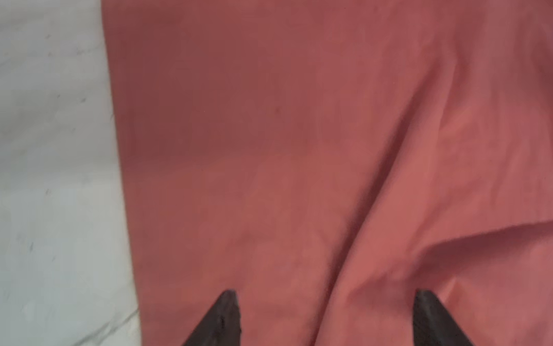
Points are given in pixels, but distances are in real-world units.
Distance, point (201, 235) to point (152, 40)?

13.1 cm

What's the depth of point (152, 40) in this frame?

25.2 cm

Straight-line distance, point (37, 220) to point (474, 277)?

29.7 cm

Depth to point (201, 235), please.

24.6 cm

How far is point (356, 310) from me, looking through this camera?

25.0 cm

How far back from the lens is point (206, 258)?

24.5 cm

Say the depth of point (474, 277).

26.1 cm

